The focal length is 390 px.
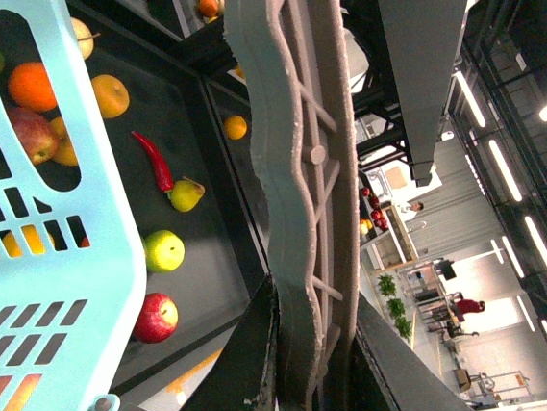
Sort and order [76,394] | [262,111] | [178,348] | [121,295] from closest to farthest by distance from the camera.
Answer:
[262,111] → [76,394] → [121,295] → [178,348]

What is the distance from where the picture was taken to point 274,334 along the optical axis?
0.236 feet

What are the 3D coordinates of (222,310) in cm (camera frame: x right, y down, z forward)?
(-11.5, 23.7, 86.5)

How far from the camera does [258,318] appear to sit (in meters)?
0.075

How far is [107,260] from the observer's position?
0.816 feet

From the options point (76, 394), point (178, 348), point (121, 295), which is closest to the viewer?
point (76, 394)

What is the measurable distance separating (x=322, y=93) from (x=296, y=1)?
0.054 feet

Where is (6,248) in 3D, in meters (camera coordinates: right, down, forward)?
(-0.184, 0.030, 0.260)

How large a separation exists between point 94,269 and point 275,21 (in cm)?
23.2

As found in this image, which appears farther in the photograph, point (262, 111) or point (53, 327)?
point (53, 327)

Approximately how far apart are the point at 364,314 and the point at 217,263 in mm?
863

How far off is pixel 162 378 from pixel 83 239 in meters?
0.425

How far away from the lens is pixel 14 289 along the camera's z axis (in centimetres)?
25.4

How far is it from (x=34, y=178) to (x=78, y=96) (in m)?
0.064

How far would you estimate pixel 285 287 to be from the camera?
0.226 feet

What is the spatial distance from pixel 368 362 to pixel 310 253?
0.080 feet

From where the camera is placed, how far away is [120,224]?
0.243 m

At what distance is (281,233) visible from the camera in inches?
2.69

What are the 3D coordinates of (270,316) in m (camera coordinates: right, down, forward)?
(-0.001, 0.021, 0.074)

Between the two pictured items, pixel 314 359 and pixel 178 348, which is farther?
pixel 178 348

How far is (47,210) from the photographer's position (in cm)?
24.3

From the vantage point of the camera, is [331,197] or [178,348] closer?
[331,197]

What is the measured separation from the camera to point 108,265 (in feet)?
0.816
